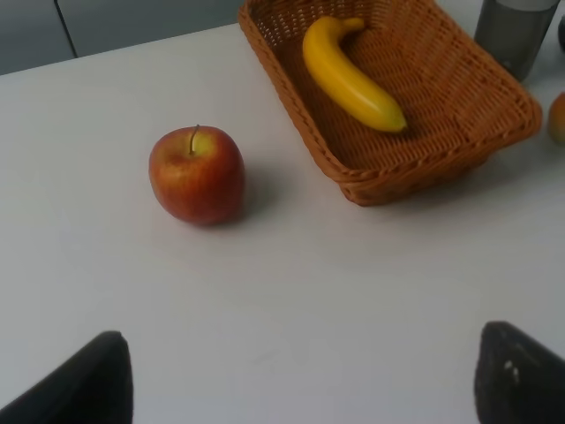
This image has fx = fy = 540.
camera range to the red apple at (196, 175) ... 17 inches
the spot at (283, 35) / the red apple at (196, 175) distance ... 10 inches
camera range to the yellow banana at (350, 72) ... 21 inches
the spot at (437, 270) or the spot at (416, 68) in front ... the spot at (437, 270)
Euclidean the yellow banana at (350, 72)–the spot at (343, 23) ... 4 inches
depth to the spot at (283, 35) ... 24 inches
